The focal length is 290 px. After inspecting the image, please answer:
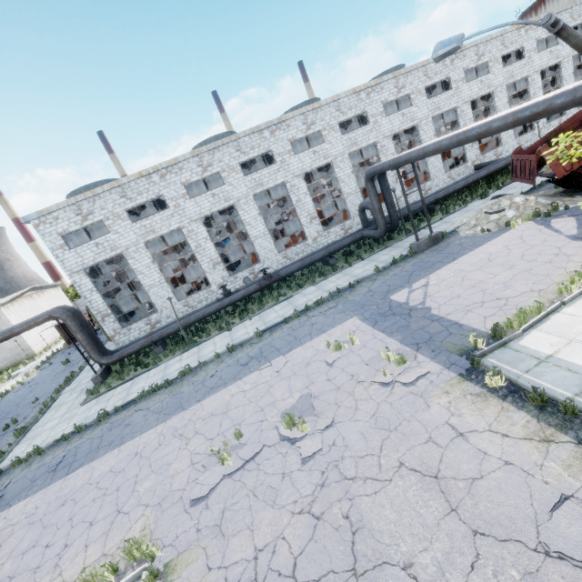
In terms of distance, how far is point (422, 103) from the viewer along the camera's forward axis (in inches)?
1017

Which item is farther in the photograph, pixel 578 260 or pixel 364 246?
pixel 364 246

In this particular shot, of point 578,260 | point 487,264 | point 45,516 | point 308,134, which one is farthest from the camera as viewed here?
point 308,134

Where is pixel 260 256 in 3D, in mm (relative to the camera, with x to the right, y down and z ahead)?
(-2542, -2845, 24281)

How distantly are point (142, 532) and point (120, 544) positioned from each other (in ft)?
1.84

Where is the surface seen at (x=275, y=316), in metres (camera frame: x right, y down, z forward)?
(-0.92, 1.45, 16.83)

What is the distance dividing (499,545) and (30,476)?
623 inches

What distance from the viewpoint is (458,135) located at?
11266 millimetres

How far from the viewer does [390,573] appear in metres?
4.55

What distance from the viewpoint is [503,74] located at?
2762 cm

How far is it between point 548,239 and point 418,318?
689 cm

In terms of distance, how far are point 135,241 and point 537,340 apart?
23129mm

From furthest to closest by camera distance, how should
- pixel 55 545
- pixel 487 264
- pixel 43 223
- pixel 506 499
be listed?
pixel 43 223 > pixel 487 264 > pixel 55 545 > pixel 506 499

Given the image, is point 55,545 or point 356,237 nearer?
point 55,545

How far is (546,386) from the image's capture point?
6.29m

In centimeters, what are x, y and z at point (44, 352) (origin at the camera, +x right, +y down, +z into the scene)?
(-3314, 824, 3906)

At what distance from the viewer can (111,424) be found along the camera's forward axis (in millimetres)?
12875

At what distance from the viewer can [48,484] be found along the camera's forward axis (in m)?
10.6

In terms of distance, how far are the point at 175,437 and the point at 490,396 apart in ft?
31.3

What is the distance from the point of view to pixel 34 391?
2338cm

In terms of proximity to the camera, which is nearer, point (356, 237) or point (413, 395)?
point (413, 395)

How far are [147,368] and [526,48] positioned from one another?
141 ft

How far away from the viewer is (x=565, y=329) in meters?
7.48
